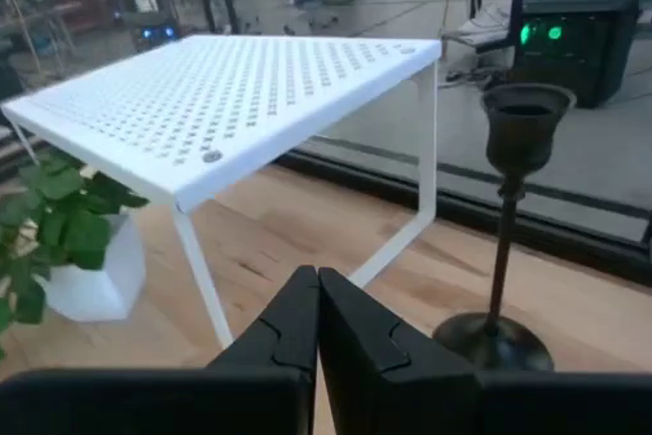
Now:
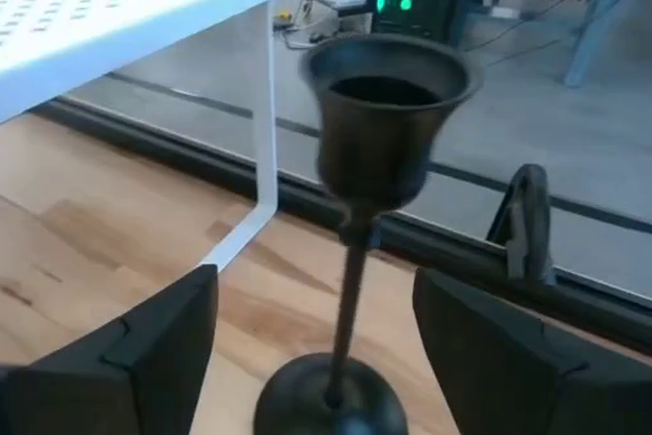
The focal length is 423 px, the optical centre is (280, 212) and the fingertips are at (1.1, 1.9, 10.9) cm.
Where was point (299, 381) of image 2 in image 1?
[462, 322]
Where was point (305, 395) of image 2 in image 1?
[469, 328]
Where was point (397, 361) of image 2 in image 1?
[542, 322]
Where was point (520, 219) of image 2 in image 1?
out of view
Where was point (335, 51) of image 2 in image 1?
[496, 93]
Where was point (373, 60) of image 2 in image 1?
[517, 96]
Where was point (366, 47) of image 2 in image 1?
[513, 90]
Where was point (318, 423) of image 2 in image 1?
[481, 342]
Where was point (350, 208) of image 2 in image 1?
[504, 175]
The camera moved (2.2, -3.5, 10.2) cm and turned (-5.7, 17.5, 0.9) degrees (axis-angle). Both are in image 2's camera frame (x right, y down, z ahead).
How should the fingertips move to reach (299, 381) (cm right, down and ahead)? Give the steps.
Same point in image 1: (462, 322)
Lens distortion: small
With the camera's turn undone = (462, 322) rotated by (5.7, -17.5, -0.9) degrees = (322, 270)
Parallax in y = 270 - 381 = -111 px
Pixels from centre = 270 - 212 = 58 px
Depth = (focal length * move down - pixels from centre * move ahead) / parallax = (423 * (-3.5) - 58 * 10.2) / (-111) = (-1480.5 - 591.6) / (-111) = -2072.1 / (-111) = 18.7 cm
Right of the camera = (x - centre x) * depth / focal length = (299 - 280) * 18.7 / 423 = 0.8 cm
Down from the camera = (y - centre y) * depth / focal length = (381 - 212) * 18.7 / 423 = 7.5 cm
From the fingertips = (right, down, depth) - fingertips = (0.8, 7.5, 18.7) - (1.1, 1.9, 10.9) = (-0.3, 5.6, 7.8) cm
Between the fingers? no
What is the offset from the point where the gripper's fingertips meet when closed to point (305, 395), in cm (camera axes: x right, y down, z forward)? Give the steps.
Same point in image 1: (469, 328)
Lens distortion: small
With the camera's turn undone = (469, 328) rotated by (5.7, -17.5, -0.9) degrees = (328, 274)
Parallax in y = 274 - 395 = -121 px
Pixels from centre = 274 - 212 = 62 px
Depth = (focal length * move down - pixels from centre * move ahead) / parallax = (423 * (-3.5) - 62 * 10.2) / (-121) = (-1480.5 - 632.4) / (-121) = -2112.9 / (-121) = 17.5 cm
Right of the camera = (x - centre x) * depth / focal length = (305 - 280) * 17.5 / 423 = 1.0 cm
Down from the camera = (y - centre y) * depth / focal length = (395 - 212) * 17.5 / 423 = 7.6 cm
From the fingertips = (right, down, depth) - fingertips = (1.0, 7.6, 17.5) - (1.1, 1.9, 10.9) = (-0.1, 5.7, 6.6) cm
Between the fingers? no
